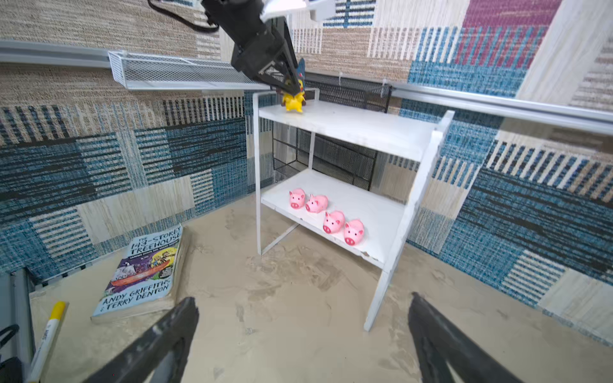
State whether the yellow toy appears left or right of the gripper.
Left.
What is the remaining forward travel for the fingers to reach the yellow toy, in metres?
I'd say 0.327 metres.
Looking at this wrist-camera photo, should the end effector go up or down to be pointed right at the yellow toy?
Go up.
